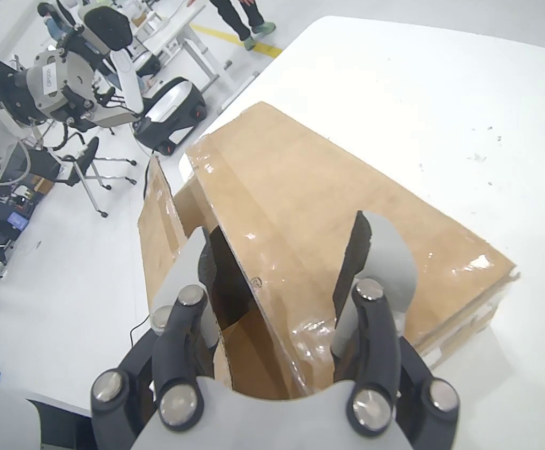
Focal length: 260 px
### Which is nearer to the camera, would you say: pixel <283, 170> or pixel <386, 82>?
pixel <283, 170>

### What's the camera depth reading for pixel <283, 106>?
59.4 cm

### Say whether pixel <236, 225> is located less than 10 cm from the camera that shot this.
no

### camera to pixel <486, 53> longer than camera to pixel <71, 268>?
no

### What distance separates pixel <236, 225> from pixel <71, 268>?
296.6 cm

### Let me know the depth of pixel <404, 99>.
39.6 cm

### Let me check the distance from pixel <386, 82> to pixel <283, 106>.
23.9 cm

